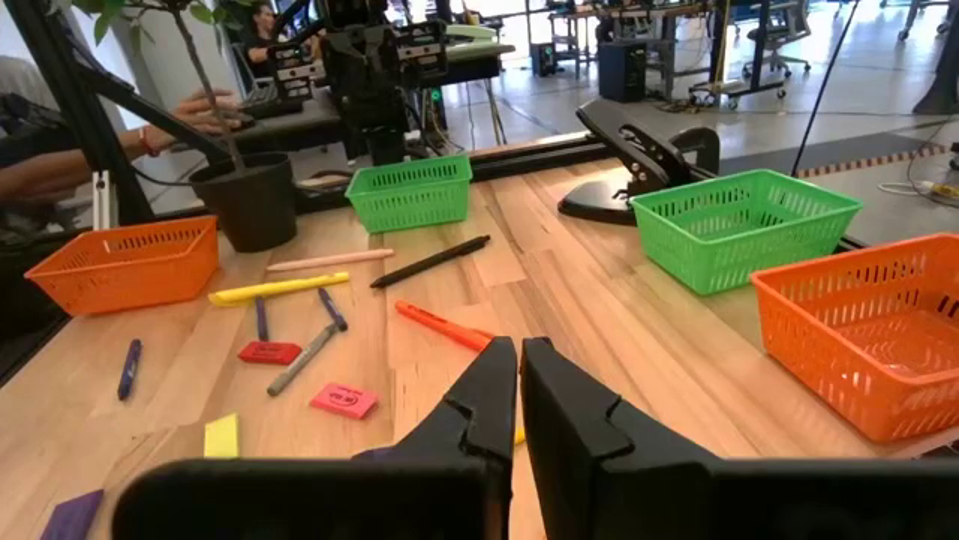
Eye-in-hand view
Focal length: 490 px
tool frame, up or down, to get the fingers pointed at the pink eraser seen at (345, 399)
down
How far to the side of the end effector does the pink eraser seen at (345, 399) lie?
left by 102 millimetres
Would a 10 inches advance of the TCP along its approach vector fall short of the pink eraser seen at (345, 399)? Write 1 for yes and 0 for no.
0
